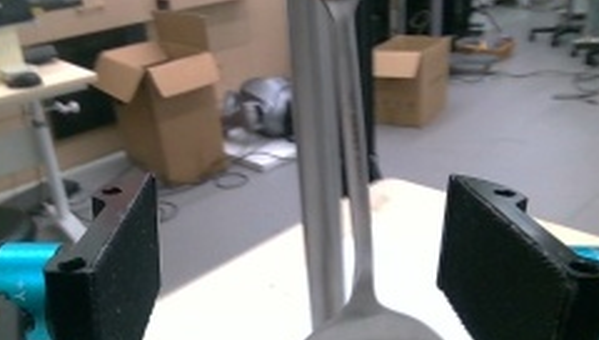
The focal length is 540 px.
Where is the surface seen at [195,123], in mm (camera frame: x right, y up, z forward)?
(-433, 190, 2231)

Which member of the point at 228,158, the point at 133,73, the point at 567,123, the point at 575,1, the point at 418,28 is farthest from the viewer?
the point at 575,1

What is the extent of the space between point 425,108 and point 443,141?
0.24 m

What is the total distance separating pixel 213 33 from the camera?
2.84 meters

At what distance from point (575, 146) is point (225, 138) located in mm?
1550

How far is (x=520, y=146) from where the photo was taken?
247.9 cm

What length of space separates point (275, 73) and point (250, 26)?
0.32m

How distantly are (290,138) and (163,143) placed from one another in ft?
2.19

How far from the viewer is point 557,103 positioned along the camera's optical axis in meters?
2.94

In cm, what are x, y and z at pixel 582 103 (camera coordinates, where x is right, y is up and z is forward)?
(144.0, 33.5, 291.8)

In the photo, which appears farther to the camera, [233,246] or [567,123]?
[567,123]

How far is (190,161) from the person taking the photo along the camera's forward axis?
2.28m

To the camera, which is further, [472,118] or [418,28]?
[418,28]

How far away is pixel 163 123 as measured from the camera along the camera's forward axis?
2134mm

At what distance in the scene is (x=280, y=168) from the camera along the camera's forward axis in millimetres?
2383

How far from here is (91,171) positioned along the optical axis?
8.212 feet

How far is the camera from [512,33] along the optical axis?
4.44m

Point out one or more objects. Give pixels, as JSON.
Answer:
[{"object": "pole", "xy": [305, 113]}]
